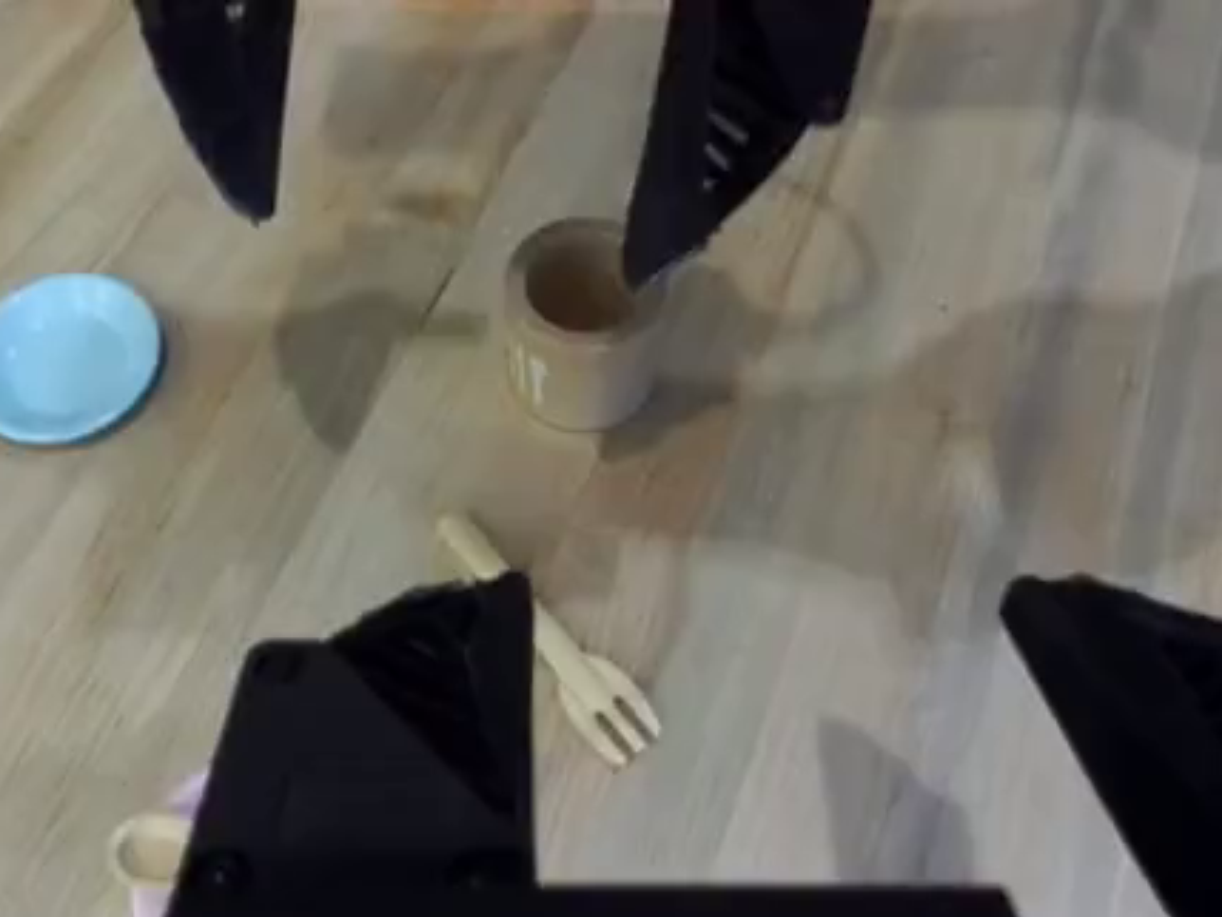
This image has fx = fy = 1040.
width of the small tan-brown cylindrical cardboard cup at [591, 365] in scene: 6 centimeters
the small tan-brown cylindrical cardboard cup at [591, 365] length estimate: 8 centimeters
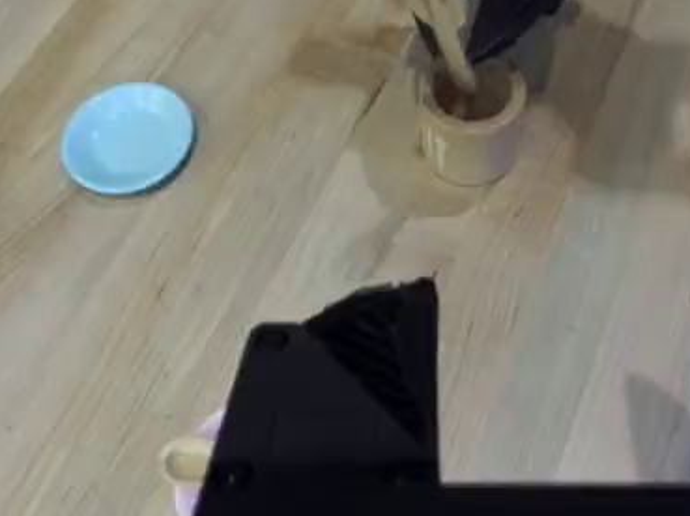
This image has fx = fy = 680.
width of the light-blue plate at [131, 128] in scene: 8 centimeters
